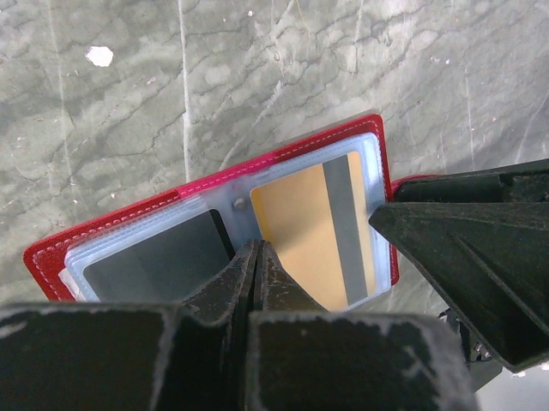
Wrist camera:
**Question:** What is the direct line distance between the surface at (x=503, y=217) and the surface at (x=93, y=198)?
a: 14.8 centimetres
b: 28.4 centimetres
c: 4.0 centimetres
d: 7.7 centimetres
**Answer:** a

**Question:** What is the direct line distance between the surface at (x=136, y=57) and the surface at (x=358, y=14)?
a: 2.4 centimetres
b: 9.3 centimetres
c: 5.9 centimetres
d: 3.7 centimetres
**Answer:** b

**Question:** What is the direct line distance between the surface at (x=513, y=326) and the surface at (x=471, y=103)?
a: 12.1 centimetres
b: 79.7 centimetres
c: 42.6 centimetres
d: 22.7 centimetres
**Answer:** a

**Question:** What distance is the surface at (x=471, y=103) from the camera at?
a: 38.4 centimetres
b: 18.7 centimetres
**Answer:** b

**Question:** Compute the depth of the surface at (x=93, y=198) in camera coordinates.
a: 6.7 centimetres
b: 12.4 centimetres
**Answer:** b

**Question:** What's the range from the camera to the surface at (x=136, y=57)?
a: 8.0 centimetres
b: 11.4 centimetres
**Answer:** b

